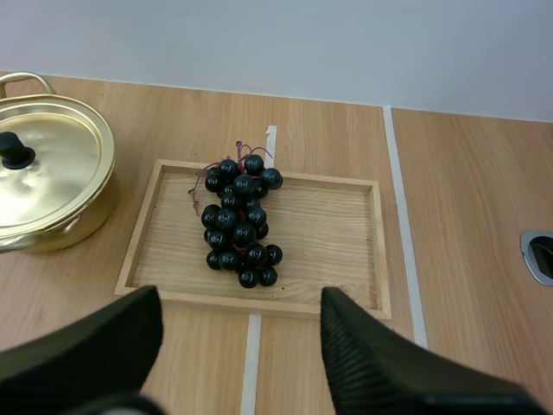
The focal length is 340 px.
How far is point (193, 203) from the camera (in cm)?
37.6
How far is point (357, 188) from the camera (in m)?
0.396
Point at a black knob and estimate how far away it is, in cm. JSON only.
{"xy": [18, 156], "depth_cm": 30.0}
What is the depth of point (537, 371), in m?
0.322
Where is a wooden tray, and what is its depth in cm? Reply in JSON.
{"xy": [325, 220], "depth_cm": 38.0}
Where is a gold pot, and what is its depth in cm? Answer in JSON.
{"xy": [58, 194], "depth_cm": 30.3}
